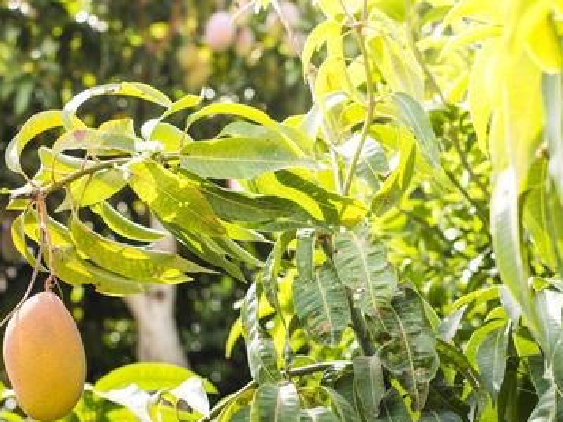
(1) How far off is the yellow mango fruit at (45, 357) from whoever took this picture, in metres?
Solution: 1.44 m from the camera.
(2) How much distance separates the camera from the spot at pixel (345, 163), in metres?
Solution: It's about 1.56 m away.
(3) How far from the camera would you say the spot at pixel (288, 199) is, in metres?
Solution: Close to 1.46 m.
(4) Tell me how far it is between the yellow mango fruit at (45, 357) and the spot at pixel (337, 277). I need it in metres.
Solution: Best guess: 0.26 m.
